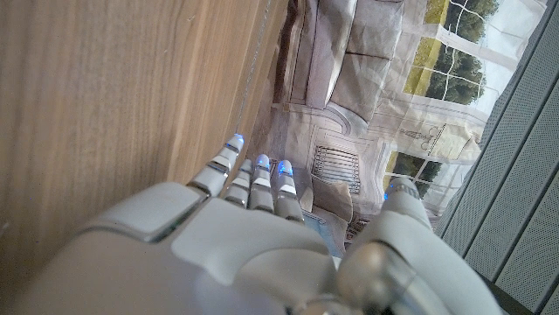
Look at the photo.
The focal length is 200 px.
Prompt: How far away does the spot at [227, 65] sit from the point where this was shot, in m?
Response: 0.291 m.

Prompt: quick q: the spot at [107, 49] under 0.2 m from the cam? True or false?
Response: True.

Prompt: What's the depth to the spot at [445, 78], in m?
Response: 0.614 m.

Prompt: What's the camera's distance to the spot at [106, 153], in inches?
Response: 5.2 in.

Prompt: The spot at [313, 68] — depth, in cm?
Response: 64.0 cm.

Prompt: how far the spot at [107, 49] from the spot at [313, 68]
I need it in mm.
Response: 610 mm.

